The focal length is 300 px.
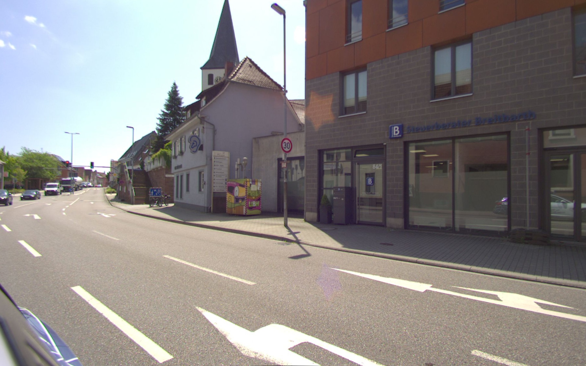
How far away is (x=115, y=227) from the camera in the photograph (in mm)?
11894

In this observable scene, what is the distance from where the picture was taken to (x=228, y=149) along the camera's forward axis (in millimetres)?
18349

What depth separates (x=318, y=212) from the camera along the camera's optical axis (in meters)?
12.7

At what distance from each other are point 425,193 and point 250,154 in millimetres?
11487

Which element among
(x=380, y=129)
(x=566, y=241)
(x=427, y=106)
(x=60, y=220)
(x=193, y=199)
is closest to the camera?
(x=566, y=241)

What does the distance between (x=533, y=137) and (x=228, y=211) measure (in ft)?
42.8

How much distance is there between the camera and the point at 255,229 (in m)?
10.7

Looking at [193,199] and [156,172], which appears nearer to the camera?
[193,199]

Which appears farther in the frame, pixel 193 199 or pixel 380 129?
pixel 193 199

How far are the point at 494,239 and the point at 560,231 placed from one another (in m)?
1.55

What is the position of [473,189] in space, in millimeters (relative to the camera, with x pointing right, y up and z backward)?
(5638, -230, -9280)

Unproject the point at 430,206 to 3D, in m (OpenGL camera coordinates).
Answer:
(4.71, -0.77, -10.08)

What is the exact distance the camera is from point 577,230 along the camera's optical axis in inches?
306

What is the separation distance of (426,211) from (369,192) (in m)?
2.10

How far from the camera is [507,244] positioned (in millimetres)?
7499

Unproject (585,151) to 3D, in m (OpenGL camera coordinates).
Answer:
(7.51, 0.74, -7.69)

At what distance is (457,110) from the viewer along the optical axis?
937cm

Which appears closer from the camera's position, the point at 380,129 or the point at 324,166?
the point at 380,129

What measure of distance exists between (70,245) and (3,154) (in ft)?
287

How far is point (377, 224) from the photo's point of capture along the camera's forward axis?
11.3 m

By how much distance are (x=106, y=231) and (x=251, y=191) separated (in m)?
6.90

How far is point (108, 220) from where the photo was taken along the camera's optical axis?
14798 millimetres

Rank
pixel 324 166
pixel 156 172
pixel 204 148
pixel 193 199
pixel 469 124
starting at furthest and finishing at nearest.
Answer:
pixel 156 172 → pixel 193 199 → pixel 204 148 → pixel 324 166 → pixel 469 124
